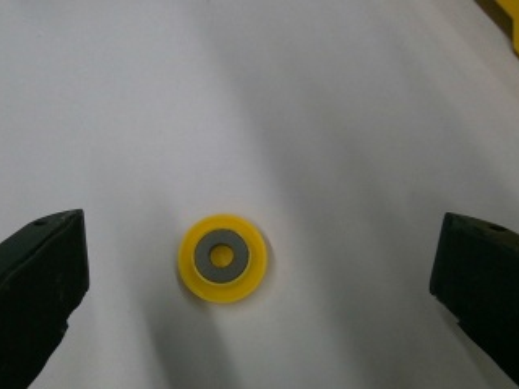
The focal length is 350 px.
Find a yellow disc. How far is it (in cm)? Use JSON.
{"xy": [227, 292], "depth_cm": 11.5}
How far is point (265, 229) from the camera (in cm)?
12.6
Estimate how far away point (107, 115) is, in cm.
14.9
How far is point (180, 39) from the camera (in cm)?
16.2
